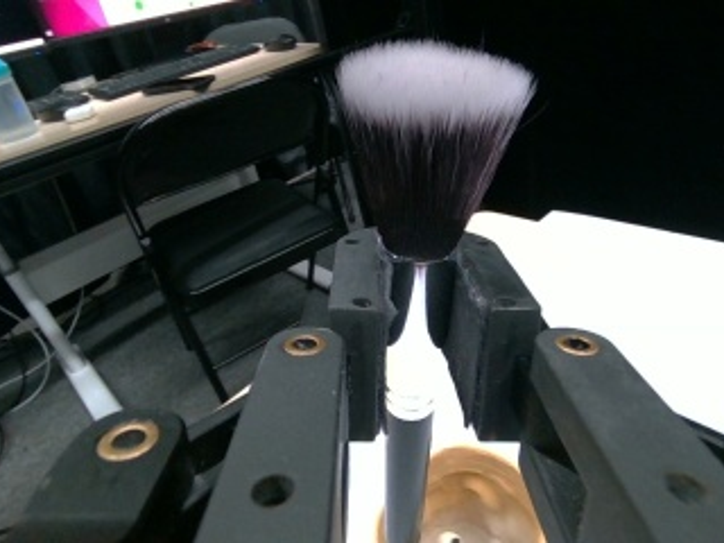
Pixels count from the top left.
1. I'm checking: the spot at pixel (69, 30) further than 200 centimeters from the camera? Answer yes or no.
No
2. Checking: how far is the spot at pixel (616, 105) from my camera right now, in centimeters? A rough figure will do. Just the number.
100
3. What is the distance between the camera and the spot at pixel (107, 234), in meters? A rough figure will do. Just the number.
1.45
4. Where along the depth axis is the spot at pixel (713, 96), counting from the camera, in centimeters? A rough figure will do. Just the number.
86
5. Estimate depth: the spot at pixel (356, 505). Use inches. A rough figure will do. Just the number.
12
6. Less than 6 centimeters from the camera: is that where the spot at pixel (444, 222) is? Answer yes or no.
No
